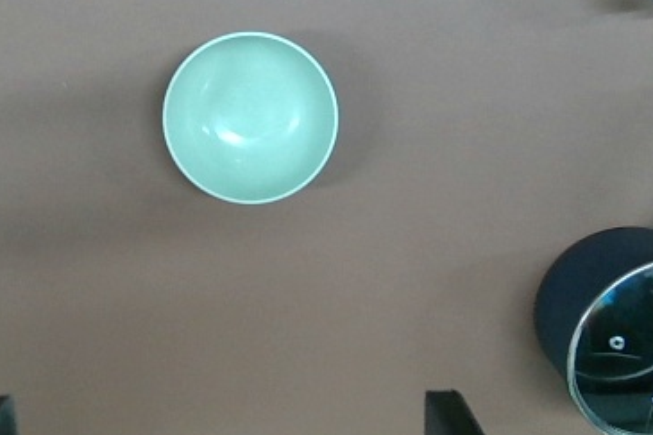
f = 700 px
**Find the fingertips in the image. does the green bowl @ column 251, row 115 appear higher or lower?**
higher

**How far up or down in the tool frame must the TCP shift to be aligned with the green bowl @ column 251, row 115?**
1.6 inches up

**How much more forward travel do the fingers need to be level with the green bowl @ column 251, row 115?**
16.5 inches

